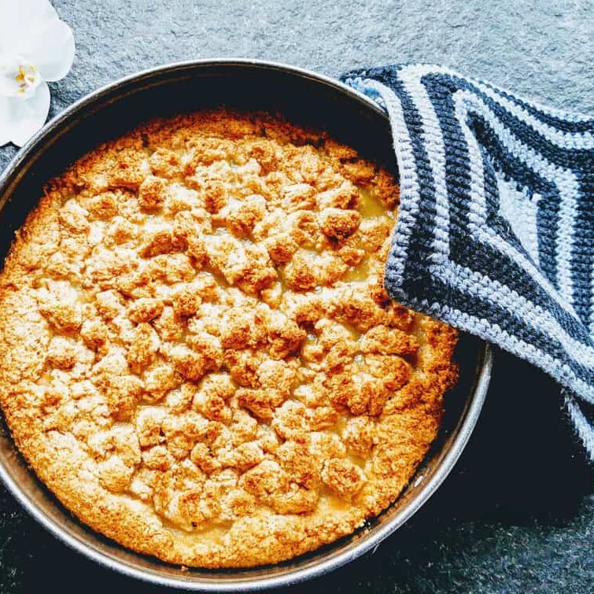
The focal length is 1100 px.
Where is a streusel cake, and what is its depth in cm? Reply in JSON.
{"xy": [218, 341], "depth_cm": 54.5}
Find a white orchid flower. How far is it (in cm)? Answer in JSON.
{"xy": [4, 64], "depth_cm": 57.5}
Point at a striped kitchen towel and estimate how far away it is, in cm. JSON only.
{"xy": [529, 232], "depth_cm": 59.1}
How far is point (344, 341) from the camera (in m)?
0.55
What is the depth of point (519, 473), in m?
0.60
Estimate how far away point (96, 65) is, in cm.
62.5
